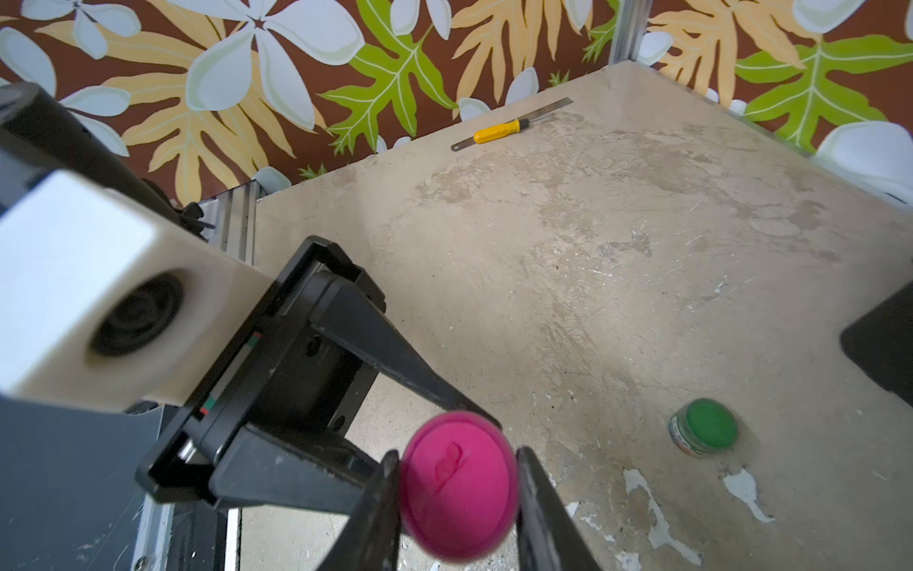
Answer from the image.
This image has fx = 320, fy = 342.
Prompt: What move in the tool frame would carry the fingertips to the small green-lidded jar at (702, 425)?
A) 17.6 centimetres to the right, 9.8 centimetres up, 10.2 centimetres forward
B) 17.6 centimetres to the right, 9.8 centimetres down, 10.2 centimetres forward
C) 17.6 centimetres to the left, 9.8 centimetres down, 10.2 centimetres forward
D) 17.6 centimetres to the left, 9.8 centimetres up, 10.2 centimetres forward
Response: B)

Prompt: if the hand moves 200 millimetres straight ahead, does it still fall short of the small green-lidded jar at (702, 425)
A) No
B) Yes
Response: A)

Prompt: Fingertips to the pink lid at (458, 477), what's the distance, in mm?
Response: 12 millimetres

